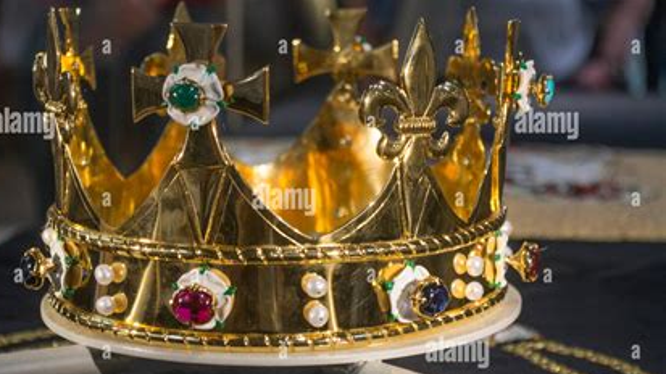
Depth of the gold beaded trim at (262, 336) from the viewer?
Seen from the camera, the gold beaded trim at (262, 336) lies at a depth of 0.72 m.

From the gold beaded trim at (262, 336), how far is the gold crown at (279, 252)?
The estimated distance from the gold crown at (279, 252) to the gold beaded trim at (262, 336) is 0.03 m.

How far does the white stand at (302, 358) lie from the point of view of this shot?
The distance from the camera to the white stand at (302, 358) is 0.71 m.

